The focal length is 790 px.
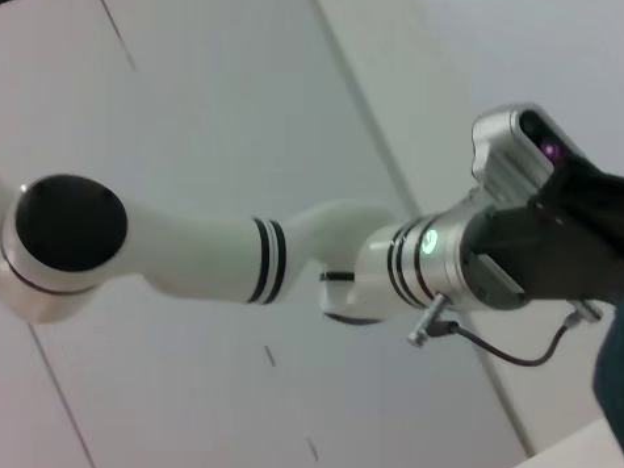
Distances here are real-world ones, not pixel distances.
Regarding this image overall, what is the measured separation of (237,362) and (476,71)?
76.4cm

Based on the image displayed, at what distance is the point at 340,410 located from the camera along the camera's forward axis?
5.066 ft

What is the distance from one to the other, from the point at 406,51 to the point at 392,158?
0.314 meters

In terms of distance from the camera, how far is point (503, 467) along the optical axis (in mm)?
1531

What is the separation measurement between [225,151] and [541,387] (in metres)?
0.752

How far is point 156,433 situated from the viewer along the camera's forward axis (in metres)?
1.531

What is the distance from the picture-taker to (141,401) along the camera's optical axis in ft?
5.050

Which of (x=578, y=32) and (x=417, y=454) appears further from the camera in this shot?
(x=417, y=454)

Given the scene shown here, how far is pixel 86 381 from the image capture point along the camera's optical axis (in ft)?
5.059

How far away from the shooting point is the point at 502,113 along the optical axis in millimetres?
471

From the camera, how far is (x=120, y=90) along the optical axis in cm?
161.3

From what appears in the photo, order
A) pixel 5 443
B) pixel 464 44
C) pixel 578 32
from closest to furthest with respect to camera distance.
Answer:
1. pixel 578 32
2. pixel 464 44
3. pixel 5 443

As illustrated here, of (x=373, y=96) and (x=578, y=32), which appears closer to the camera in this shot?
(x=578, y=32)

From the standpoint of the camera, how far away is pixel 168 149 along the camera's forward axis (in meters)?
1.599

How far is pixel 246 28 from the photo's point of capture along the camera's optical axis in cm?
163.2

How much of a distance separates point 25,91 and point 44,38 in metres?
0.113

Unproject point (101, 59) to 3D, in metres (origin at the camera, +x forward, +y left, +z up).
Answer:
(1.620, 0.419, 0.349)

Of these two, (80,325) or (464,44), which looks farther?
(80,325)

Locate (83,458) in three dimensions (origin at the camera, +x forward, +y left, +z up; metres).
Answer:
(1.522, 0.423, -0.416)

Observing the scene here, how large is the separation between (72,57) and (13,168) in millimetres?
250

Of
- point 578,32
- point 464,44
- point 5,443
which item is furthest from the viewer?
point 5,443

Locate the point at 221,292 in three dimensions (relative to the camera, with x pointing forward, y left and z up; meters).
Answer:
(0.534, 0.060, -0.039)

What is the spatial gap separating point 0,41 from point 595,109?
3.998ft
